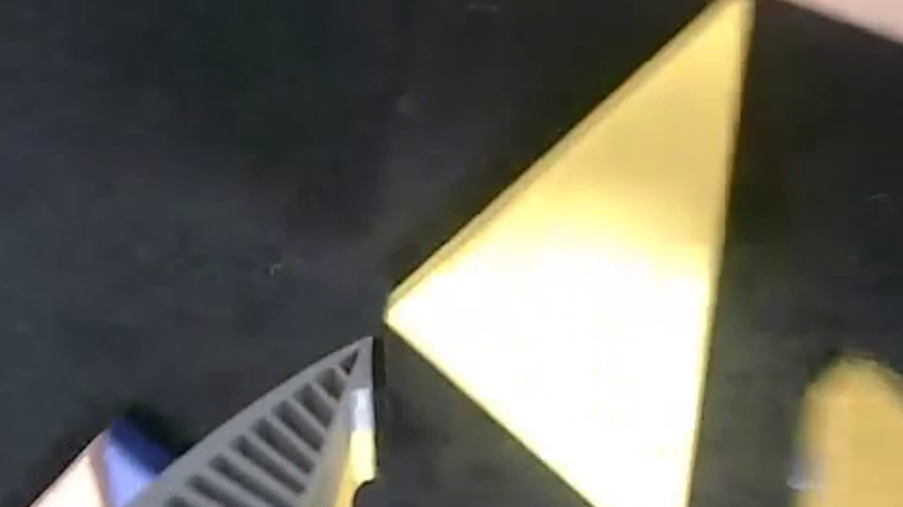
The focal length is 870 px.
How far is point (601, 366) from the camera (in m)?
0.132
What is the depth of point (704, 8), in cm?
11.7
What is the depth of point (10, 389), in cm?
15.6
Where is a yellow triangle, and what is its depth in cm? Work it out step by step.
Position in the image: (605, 295)
Edge pixels: (445, 245), (716, 282)
Size in pixels = √((716 - 445)² + (282 - 245)²) = 274 px
Actual size ≈ 4.0 cm
Distance from the camera = focal length · actual size / size in pixels = 870 · 4.0 / 274 = 12.7 cm
